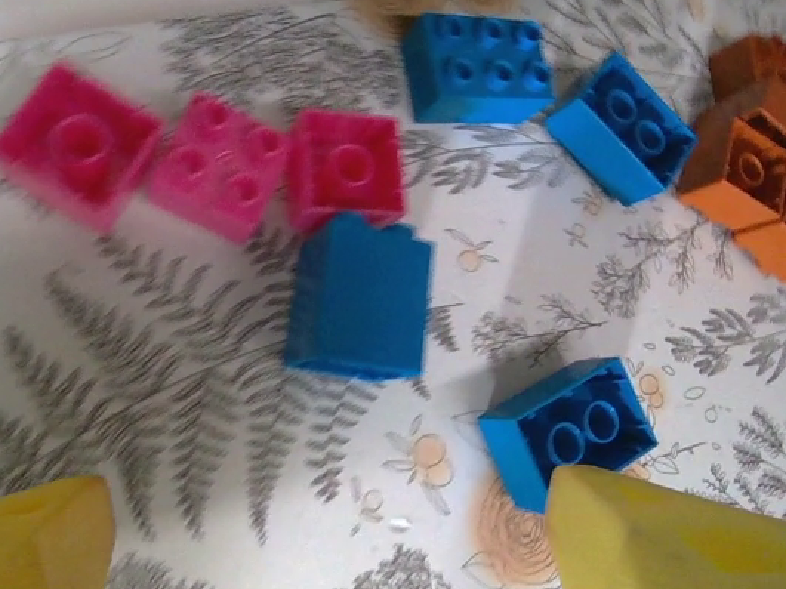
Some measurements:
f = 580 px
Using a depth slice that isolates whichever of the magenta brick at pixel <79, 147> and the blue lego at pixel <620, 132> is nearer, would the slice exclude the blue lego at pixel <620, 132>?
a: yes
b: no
a
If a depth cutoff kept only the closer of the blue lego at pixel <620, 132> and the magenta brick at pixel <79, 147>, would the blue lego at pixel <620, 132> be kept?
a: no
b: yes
a
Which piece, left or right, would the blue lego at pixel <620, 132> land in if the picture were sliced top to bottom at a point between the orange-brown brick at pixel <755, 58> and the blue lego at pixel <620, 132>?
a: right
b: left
b
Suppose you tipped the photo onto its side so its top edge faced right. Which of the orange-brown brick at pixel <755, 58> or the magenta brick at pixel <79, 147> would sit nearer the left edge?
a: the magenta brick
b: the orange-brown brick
a
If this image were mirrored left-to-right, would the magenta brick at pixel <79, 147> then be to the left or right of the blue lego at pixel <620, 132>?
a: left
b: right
b
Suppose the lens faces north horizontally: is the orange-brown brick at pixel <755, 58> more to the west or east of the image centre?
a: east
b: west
a
